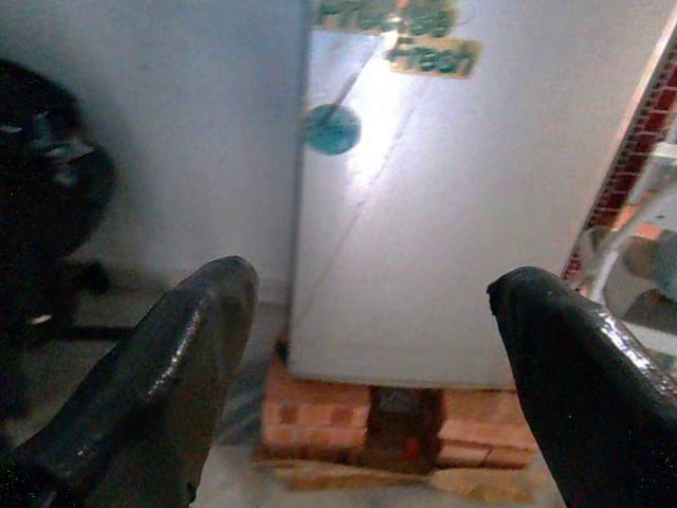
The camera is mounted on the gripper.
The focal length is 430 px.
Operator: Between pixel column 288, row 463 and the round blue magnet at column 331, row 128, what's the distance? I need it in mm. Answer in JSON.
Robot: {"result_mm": 642}
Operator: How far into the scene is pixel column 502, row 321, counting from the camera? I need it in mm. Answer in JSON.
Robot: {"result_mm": 97}
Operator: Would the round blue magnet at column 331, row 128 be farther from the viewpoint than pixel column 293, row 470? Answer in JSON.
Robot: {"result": false}
